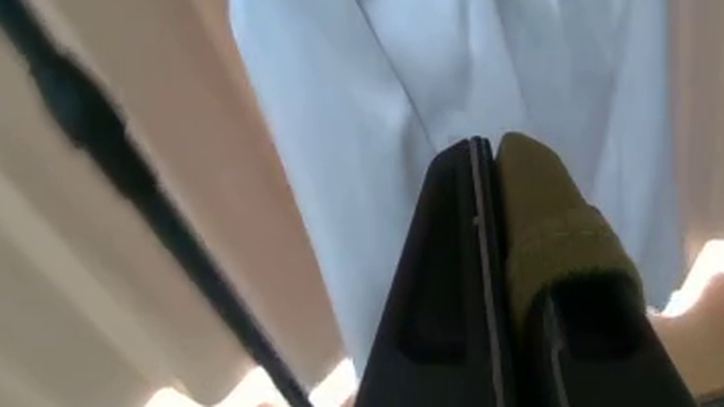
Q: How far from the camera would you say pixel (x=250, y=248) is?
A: 87.5 centimetres
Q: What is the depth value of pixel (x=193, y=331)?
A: 99.3 centimetres
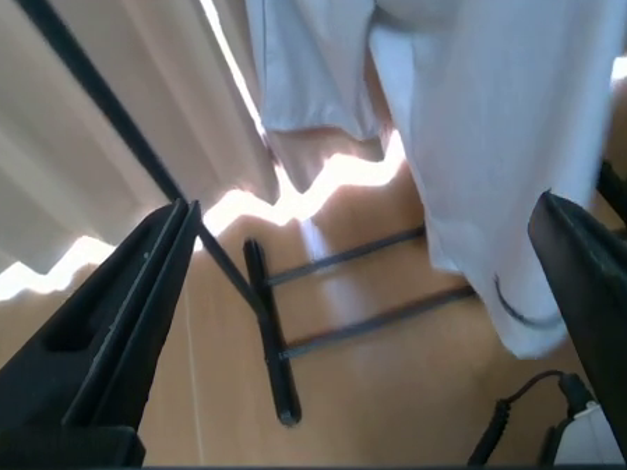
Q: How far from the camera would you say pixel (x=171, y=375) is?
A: 87.9 centimetres
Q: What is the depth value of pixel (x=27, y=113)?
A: 74.5 centimetres
